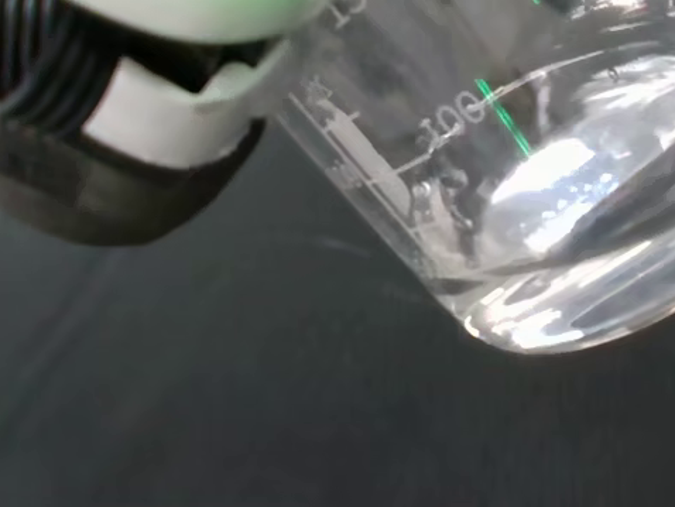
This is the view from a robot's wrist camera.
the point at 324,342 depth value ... 12.7 inches
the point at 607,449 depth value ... 9.0 inches
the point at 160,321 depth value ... 15.6 inches
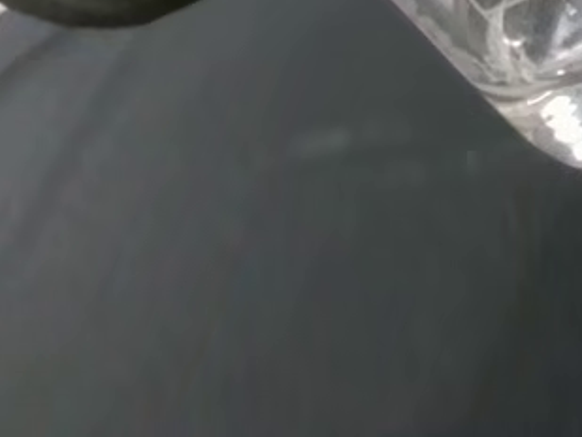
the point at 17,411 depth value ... 10.1 inches
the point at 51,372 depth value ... 10.2 inches
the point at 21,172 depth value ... 15.7 inches
